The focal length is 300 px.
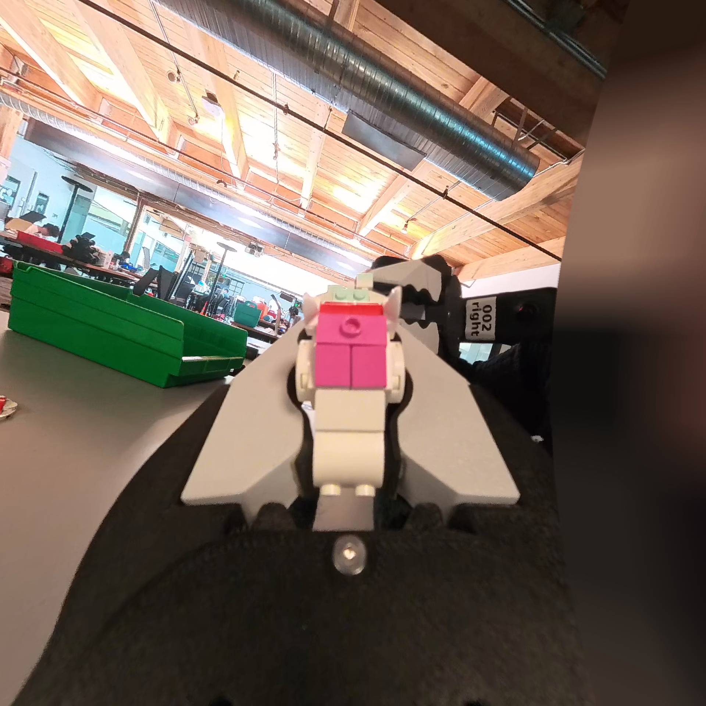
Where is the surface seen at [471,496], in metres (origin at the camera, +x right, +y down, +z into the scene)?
(0.025, 0.031, 0.063)

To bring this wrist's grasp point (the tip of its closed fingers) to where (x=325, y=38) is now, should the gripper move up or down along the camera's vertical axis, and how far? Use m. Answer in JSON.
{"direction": "up", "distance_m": 1.981}

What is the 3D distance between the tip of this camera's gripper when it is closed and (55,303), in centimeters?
51.6

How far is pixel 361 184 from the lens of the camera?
15.885 ft

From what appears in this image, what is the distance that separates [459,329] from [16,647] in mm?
315

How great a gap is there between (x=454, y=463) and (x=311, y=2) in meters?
3.677

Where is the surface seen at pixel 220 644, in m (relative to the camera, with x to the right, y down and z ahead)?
(-0.018, 0.040, 0.041)

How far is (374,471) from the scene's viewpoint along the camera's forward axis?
6.8 centimetres

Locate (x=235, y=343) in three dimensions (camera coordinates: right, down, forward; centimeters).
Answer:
(-24.4, -1.9, 61.3)

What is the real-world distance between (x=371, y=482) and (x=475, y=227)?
4944 millimetres

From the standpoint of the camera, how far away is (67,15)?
11.386 ft

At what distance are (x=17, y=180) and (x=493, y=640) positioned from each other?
799.8cm

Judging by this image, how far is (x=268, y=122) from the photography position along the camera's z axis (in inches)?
164.17

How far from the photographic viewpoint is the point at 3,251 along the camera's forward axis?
4232 mm

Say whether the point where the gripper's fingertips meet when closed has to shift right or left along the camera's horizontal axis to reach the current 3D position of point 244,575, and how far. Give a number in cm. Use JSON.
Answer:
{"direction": "left", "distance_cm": 1.8}

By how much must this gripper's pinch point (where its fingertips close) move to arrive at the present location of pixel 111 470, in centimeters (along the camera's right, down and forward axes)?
(-18.7, 10.6, 7.7)

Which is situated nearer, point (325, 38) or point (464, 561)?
point (464, 561)

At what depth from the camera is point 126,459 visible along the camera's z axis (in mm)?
249

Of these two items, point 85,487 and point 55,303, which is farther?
point 55,303

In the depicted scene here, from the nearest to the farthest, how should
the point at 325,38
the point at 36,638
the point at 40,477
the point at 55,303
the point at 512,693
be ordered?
the point at 512,693 < the point at 36,638 < the point at 40,477 < the point at 55,303 < the point at 325,38

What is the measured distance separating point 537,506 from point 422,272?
0.169 m

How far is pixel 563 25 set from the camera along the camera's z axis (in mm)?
1748

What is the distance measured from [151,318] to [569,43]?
108.55 inches

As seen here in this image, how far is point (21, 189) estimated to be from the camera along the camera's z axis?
4973mm

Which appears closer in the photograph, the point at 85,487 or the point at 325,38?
the point at 85,487

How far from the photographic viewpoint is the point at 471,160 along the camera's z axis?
2.337 meters

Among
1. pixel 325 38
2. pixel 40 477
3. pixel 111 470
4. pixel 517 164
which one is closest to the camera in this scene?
pixel 40 477
